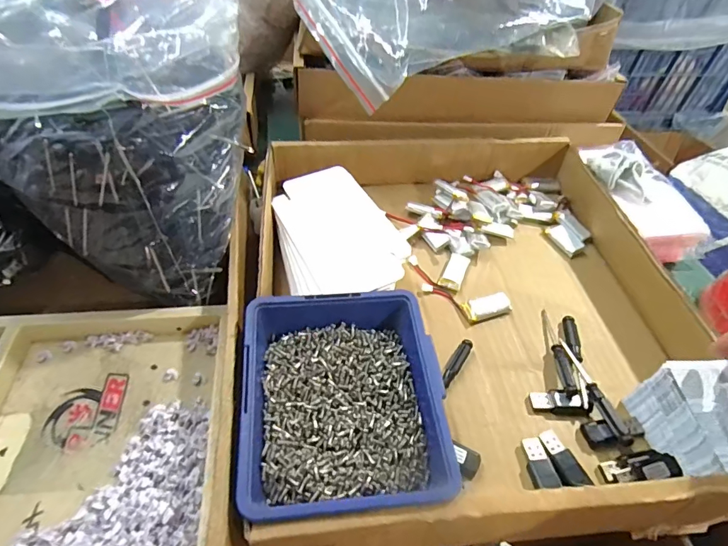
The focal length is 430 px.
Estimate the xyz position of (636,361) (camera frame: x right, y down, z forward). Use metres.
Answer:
(0.233, 0.076, 0.379)

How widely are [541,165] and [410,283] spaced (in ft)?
0.77

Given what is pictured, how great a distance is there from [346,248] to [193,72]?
178mm

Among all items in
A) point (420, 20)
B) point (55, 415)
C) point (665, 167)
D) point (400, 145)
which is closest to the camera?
point (55, 415)

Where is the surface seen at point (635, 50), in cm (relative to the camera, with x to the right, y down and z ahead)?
(73.8, -60.7, 120.4)

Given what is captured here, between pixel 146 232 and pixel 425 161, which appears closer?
pixel 146 232

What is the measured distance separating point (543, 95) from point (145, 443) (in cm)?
52.1

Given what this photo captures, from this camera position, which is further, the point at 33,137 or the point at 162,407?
the point at 162,407

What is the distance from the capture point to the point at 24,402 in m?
0.30

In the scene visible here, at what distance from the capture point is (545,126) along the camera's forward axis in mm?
519

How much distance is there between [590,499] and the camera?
24.2cm

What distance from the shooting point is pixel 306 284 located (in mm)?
351

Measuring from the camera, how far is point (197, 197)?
0.32m

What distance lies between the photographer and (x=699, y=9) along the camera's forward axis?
1135 mm

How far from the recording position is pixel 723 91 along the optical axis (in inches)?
53.85

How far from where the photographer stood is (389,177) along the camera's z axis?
501mm

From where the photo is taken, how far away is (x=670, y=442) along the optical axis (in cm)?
30.3

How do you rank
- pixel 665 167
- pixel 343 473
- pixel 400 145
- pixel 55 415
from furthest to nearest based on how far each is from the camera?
1. pixel 665 167
2. pixel 400 145
3. pixel 55 415
4. pixel 343 473

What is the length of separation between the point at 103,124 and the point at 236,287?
0.14 meters

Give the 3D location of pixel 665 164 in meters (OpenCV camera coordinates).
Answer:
(0.725, -0.261, 1.070)

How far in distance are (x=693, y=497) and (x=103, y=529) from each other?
1.115 ft

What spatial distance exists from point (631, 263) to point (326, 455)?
0.33 meters

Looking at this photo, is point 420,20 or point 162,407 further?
point 420,20
